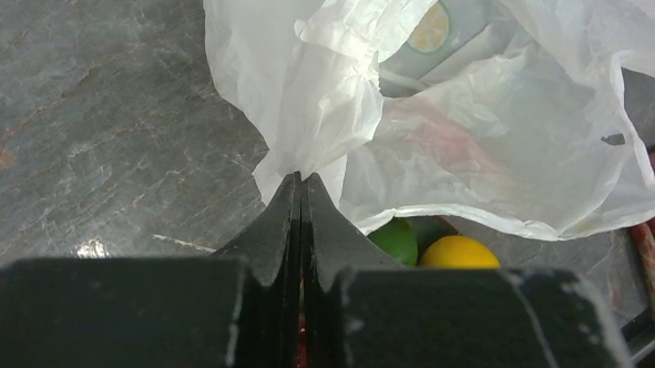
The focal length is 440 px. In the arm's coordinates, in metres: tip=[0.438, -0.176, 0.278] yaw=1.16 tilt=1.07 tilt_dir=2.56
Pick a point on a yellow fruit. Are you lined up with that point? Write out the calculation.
Yellow fruit: at (453, 252)
Spot straight below the gripper: (219, 196)
Offset right in the image: about 0.209 m
Offset up in the image: about -0.051 m
Image right, in the arm's axes = (cos(yaw), sin(yaw)) = (cos(1.16), sin(1.16)) = (0.399, 0.917)
Image up, in the arm's axes = (-sin(yaw), cos(yaw)) = (-0.917, 0.399)
Move = offset right * image right + offset up * image up = 0.209 * (0.399, 0.917) + (-0.051) * (-0.917, 0.399) = (0.130, 0.171) m
New position = tip + move = (0.438, -0.176) + (0.130, 0.171) = (0.568, -0.005) m
Distance to move = sqrt(0.130^2 + 0.171^2) = 0.215 m
Lined up (within 0.02 m)? 0.215 >= 0.02, so no
